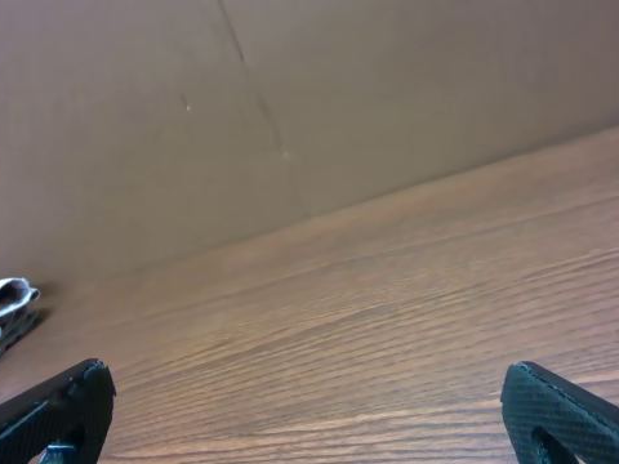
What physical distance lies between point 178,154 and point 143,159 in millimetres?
56

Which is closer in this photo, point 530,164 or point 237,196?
point 530,164

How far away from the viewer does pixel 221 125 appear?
0.59 m

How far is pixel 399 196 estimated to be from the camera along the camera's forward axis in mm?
602

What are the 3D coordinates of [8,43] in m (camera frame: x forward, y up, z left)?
(0.547, 0.251, 0.400)

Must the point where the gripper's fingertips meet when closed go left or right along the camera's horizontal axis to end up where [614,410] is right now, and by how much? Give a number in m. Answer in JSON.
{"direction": "right", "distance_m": 0.051}

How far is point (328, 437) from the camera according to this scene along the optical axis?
0.986 feet

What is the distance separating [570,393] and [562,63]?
571 millimetres

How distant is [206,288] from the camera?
0.57 m

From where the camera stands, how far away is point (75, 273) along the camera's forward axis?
74.7cm

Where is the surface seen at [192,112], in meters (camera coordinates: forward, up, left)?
(0.579, 0.166, 0.162)

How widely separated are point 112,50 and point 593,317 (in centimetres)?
60.5

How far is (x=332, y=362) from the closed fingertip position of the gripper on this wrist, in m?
0.28

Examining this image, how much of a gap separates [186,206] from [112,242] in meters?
0.16

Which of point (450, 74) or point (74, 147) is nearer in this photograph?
point (450, 74)

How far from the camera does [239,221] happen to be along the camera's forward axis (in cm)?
66.4

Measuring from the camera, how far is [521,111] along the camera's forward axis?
0.55 metres

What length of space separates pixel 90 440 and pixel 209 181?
0.57m

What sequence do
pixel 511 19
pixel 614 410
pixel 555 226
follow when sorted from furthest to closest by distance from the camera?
pixel 511 19
pixel 555 226
pixel 614 410

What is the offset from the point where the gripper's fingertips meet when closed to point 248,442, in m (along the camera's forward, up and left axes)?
(0.228, -0.129, 0.047)

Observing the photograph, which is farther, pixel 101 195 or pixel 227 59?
pixel 101 195

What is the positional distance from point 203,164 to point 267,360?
0.33 meters

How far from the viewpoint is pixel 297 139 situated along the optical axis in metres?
0.59

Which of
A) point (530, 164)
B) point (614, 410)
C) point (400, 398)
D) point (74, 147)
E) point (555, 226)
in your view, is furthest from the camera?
point (74, 147)

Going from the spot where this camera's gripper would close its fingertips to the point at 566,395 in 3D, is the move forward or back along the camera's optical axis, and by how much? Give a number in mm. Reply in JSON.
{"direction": "back", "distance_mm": 21}

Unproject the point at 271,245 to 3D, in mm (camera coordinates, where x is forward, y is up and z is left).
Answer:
(616, -20, 56)

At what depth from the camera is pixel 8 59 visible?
558mm
